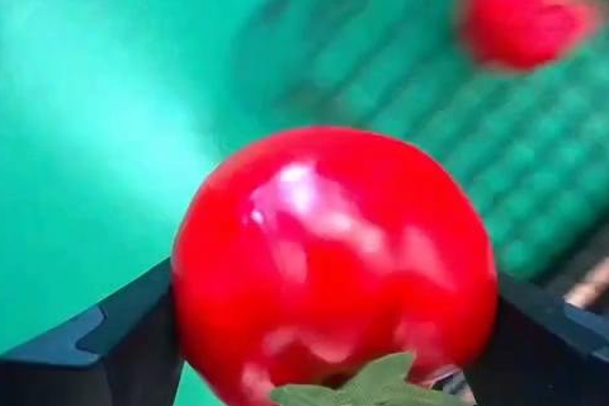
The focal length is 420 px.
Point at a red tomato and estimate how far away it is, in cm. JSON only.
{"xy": [335, 264], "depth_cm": 7.1}
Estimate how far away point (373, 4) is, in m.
0.262
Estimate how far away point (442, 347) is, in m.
0.075
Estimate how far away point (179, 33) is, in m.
0.254
